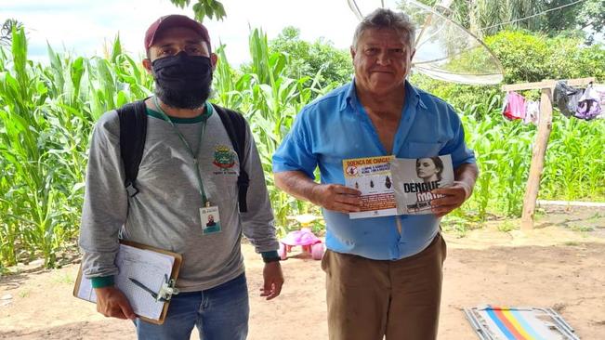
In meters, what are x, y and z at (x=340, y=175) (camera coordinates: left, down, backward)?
(-0.13, 0.02, -1.77)

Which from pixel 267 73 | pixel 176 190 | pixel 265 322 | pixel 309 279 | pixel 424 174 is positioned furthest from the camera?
pixel 267 73

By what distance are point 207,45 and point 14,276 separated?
3494mm

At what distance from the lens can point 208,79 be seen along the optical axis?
1.52m

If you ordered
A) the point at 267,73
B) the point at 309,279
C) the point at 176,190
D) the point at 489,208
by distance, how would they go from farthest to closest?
the point at 489,208, the point at 267,73, the point at 309,279, the point at 176,190

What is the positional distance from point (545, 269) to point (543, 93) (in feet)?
6.92

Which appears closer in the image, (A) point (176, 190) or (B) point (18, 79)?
(A) point (176, 190)

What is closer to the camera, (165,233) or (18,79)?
(165,233)

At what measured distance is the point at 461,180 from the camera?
1818 millimetres

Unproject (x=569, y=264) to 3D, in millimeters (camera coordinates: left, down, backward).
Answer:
(-2382, 843, -4492)

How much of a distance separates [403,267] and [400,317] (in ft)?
0.62

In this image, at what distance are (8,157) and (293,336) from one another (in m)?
2.65

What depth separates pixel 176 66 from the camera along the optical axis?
1.45m

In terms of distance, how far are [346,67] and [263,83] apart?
8.77 meters

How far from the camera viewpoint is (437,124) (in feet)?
6.01

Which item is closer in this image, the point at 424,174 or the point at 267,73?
the point at 424,174

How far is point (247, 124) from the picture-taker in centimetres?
165

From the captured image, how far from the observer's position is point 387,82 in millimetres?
1730

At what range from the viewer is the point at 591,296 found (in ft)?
12.1

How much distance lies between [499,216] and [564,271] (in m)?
2.16

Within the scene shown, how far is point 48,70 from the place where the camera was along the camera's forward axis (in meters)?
4.82

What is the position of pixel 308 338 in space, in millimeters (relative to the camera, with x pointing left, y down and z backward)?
(-34, 1013, -3021)

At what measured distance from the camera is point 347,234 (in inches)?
70.2
